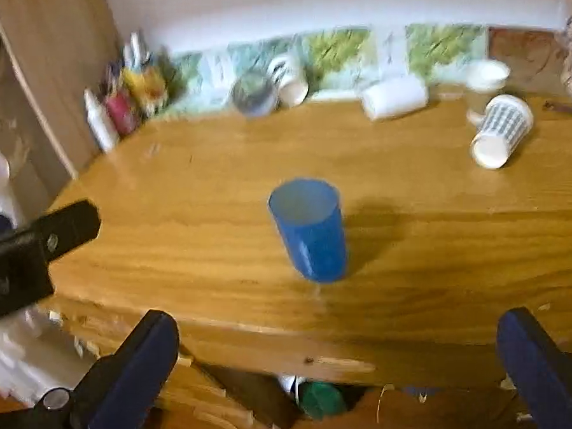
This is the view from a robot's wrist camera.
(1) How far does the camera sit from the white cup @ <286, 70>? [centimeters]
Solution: roughly 68.6 cm
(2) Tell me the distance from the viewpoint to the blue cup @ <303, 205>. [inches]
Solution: roughly 14.1 in
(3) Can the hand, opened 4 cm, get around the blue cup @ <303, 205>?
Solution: no
